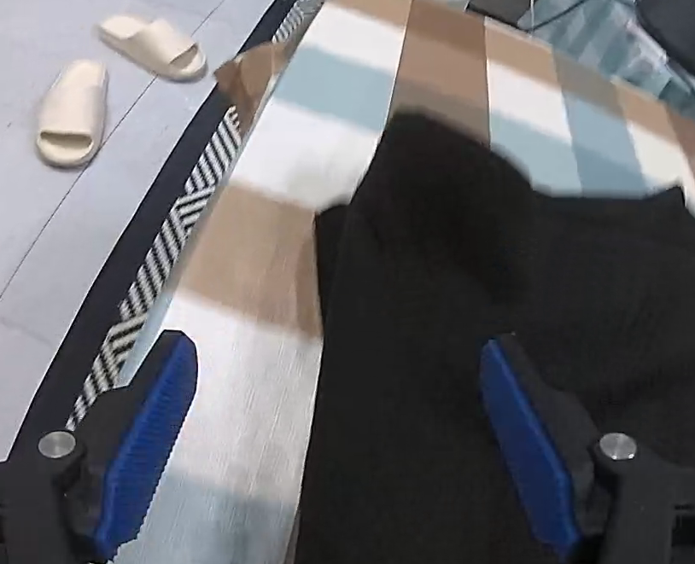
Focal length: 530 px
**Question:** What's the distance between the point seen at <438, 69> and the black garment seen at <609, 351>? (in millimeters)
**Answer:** 212 millimetres

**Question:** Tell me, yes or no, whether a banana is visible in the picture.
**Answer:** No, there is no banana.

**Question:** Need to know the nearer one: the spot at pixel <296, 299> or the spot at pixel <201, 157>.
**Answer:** the spot at pixel <296, 299>

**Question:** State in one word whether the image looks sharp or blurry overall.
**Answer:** Blurry

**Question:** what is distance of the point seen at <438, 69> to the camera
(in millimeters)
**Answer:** 322 millimetres

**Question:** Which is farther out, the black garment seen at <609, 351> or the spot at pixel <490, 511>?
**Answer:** the black garment seen at <609, 351>

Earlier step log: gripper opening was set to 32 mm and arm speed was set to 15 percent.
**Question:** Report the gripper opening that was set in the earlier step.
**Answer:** The gripper opening was set to 32 mm.

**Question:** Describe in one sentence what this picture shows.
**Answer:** A gripper with two blue-padded fingers is positioned over a black piece of fabric on a checked cloth, with a pair of cream slides on the floor nearby.

